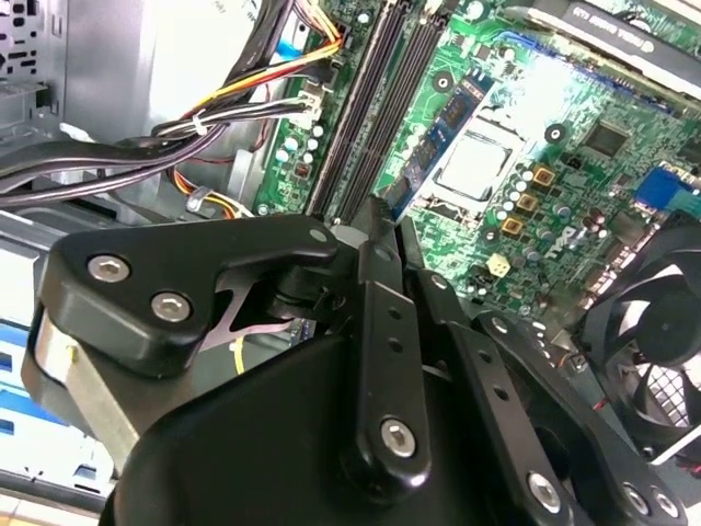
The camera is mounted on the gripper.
How far back from the lens is the green board at (548, 110)?
a: 25.2 cm
b: 12.9 cm
a: 25.2 cm
Determine whether the spot at (92, 401) is positioned farther from the camera than the spot at (87, 502).
a: No
b: Yes
a: No
What's the range from the camera to the spot at (494, 255)?
a: 49.6 cm
b: 30.1 cm
c: 81.6 cm
d: 134.2 cm
b: 30.1 cm
Is the camera more than 10 cm away from the spot at (30, 70)?
a: Yes
b: No
a: Yes
Kindly provide the distance between the spot at (53, 347) and the green board at (548, 110).
a: 41.3 cm
b: 26.5 cm
b: 26.5 cm
Tell me how far it is between the spot at (691, 163) and the spot at (494, 255).
a: 12.6 cm
b: 7.2 cm
c: 22.0 cm
a: 12.6 cm
depth of the spot at (691, 163)
a: 25.7 cm
b: 6.8 cm
c: 16.5 cm
d: 10.6 cm
a: 25.7 cm
